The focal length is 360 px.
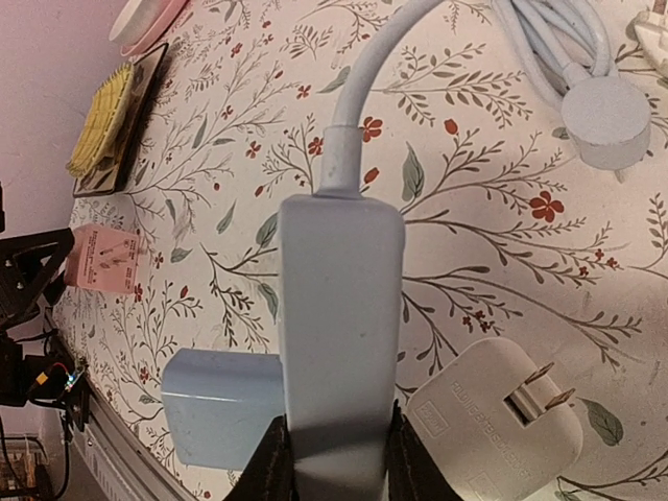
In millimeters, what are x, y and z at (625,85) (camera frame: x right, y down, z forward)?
(110, -62, 94)

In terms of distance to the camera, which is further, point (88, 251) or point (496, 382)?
point (88, 251)

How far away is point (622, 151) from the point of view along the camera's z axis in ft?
0.32

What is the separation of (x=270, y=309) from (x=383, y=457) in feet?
0.47

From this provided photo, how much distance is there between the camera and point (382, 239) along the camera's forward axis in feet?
0.24

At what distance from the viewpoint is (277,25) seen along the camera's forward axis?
0.885 feet

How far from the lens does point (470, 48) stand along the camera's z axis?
16.7 centimetres

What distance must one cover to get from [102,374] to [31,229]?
38.1 centimetres

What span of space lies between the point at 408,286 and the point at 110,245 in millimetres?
271

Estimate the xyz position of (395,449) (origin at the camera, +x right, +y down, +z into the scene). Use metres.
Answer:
(0.013, 0.045, 0.071)

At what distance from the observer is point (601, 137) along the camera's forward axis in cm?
9.9

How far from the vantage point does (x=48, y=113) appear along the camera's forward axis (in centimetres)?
47.2

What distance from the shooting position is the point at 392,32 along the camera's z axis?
0.304ft

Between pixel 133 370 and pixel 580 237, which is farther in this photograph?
pixel 133 370

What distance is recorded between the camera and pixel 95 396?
328mm

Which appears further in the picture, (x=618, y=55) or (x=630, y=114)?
(x=618, y=55)

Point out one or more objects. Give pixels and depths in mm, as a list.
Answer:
- light blue cube adapter [219, 407]: 96 mm
- pale blue power strip [339, 303]: 74 mm
- white plug [496, 418]: 114 mm

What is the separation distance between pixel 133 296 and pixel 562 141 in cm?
35.6
